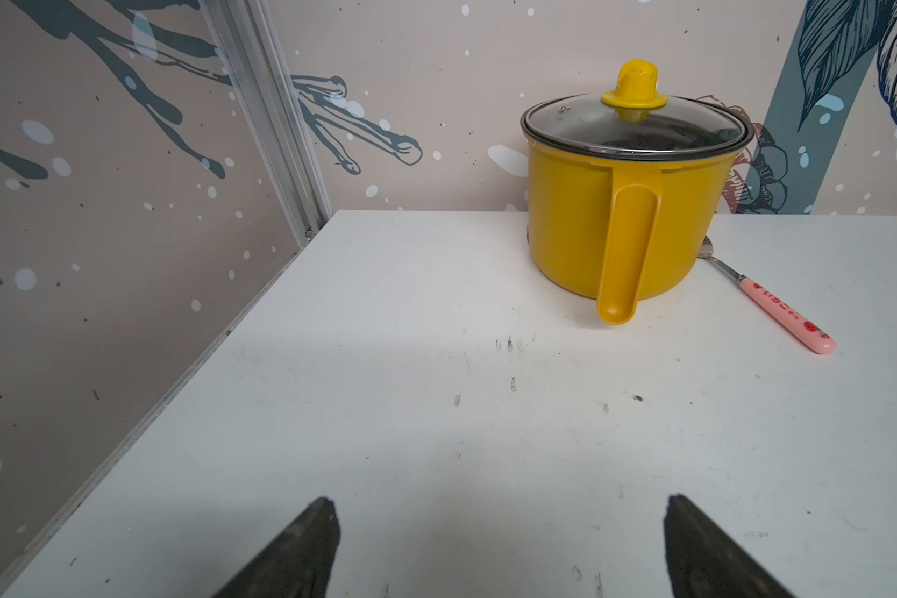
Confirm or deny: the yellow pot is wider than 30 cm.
no
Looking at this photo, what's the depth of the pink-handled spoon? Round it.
27 cm
